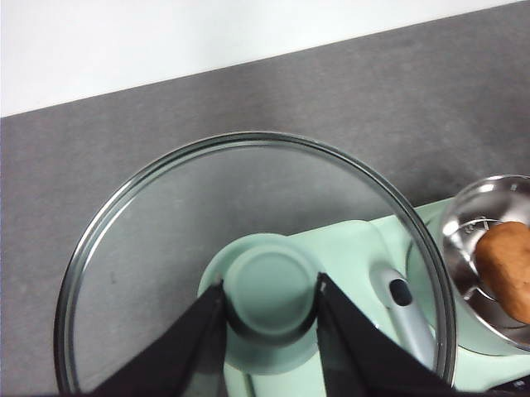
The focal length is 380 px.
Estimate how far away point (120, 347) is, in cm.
42.4
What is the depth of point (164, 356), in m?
0.078
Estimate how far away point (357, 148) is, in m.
0.532
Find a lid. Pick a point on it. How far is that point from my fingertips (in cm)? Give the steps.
Where the fingertips would meet: at (274, 289), depth ≈ 12.3 cm
Lid: at (224, 190), depth ≈ 49.7 cm
Forward = object depth − fingertip depth = 49.7 − 12.3 = 37.4 cm
Right of the fingertips ≈ -6.3 cm
Down from the fingertips ≈ -4.1 cm
Total distance = √(forward² + right² + down²) = √(37.4² + (-6.3)² + (-4.1)²) = 38.1 cm
